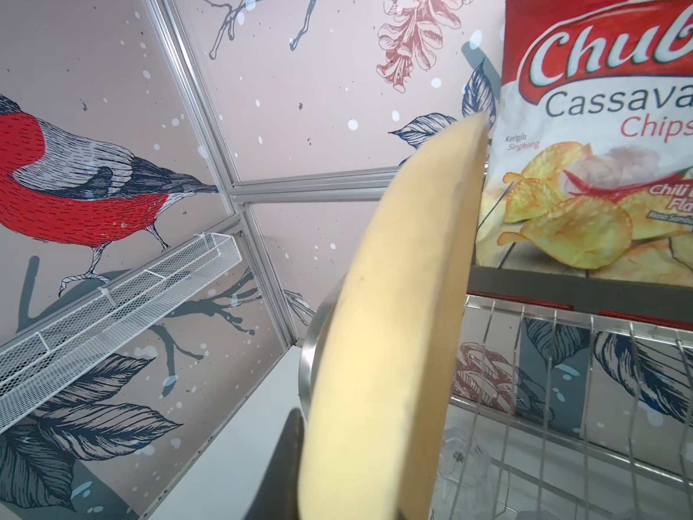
From this vantage point, how far off is the spot at (x=185, y=133), in mm? Leave out the unit.
558

Estimate how far from the lens the spot at (x=561, y=333) is. Answer in mm. Leave out the unit.
455

How long would a straight line from the spot at (x=467, y=410) to the spot at (x=185, y=133) be, in mm? Leave out the unit.
740

Tell me the distance between the spot at (x=561, y=333) and the spot at (x=141, y=229). Answer in mm. Leave out the unit.
712

Of the spot at (x=141, y=229) and the spot at (x=268, y=204), which one is farther from the camera?
spot at (x=268, y=204)

